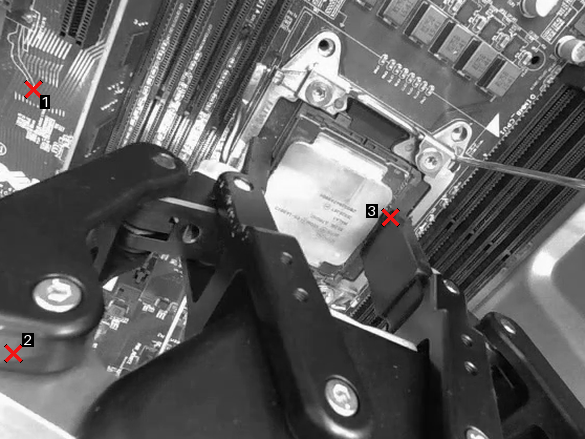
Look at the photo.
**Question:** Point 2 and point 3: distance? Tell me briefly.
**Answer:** Looks like 12.3 cm.

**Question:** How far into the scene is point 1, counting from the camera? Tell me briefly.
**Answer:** The depth is 14.0 cm.

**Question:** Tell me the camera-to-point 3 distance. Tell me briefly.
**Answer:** I'd say 15.2 cm.

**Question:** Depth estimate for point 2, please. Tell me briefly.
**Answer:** I'd estimate 5.6 cm.

